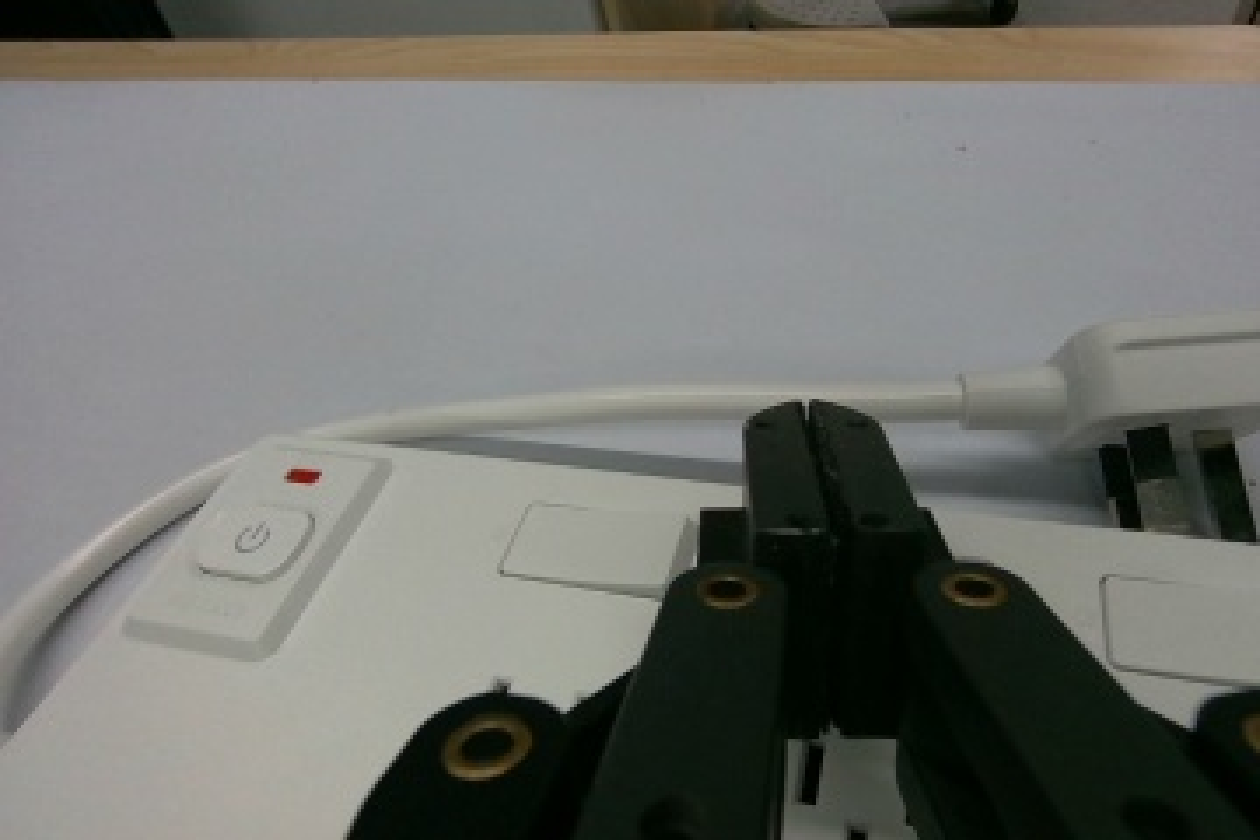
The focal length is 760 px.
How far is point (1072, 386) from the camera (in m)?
0.128
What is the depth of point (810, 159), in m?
0.236
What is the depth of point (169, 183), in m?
0.276
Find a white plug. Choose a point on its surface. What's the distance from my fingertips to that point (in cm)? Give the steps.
Where the fingertips would meet: at (800, 463), depth ≈ 11.2 cm
White plug: at (1202, 372), depth ≈ 11.9 cm
Forward = object depth - fingertip depth = 11.9 - 11.2 = 0.7 cm
Right of the fingertips ≈ 6.4 cm
Down from the fingertips ≈ -1.4 cm
Straight-line distance = sqrt(forward^2 + right^2 + down^2) = sqrt(0.7^2 + 6.4^2 + (-1.4)^2) = 6.6 cm
